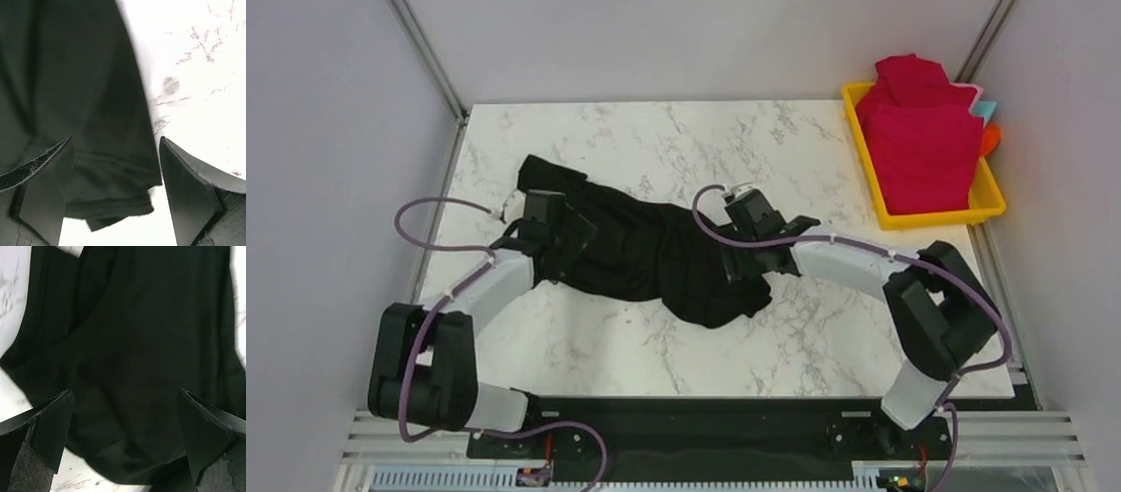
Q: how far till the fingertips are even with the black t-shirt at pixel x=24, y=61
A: About 2.0 inches
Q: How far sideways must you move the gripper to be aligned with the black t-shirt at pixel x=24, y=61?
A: Left 2.6 inches
